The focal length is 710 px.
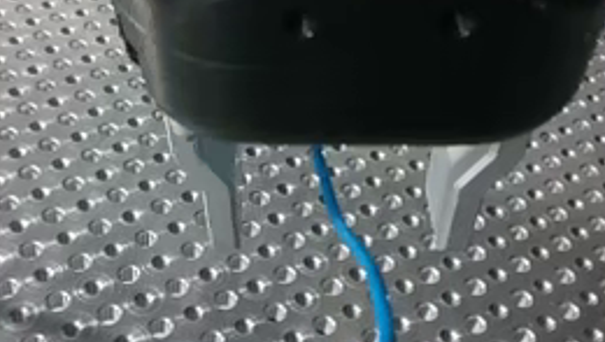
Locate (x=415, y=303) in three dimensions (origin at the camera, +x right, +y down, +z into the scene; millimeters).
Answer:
(47, 55, 293)

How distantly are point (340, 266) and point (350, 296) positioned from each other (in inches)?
0.62

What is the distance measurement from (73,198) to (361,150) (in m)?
0.144

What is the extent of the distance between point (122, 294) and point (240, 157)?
0.315 ft

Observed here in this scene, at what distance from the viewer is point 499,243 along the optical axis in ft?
1.089

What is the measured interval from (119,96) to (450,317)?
0.195 m

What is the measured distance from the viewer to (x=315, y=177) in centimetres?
33.8

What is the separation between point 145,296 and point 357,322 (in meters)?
0.084

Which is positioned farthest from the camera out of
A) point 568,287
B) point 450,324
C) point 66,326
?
point 568,287

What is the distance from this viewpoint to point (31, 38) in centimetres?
38.3

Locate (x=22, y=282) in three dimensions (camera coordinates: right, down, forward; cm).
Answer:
(-10.8, 4.3, 26.9)

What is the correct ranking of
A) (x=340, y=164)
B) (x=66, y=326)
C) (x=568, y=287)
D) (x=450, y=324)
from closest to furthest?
(x=66, y=326), (x=450, y=324), (x=568, y=287), (x=340, y=164)

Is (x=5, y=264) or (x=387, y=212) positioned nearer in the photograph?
(x=5, y=264)

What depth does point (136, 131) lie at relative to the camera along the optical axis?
1.123 feet

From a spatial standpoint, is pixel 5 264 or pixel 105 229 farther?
pixel 105 229

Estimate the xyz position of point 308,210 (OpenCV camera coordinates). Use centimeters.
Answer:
(0.3, 1.8, 32.7)

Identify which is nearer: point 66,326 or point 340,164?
point 66,326

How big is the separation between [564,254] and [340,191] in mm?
107

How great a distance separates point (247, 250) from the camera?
0.299 metres

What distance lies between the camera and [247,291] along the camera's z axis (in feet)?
0.932

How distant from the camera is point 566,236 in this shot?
1.113 ft

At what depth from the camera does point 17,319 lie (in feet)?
0.843

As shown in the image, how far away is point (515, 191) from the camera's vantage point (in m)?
0.357
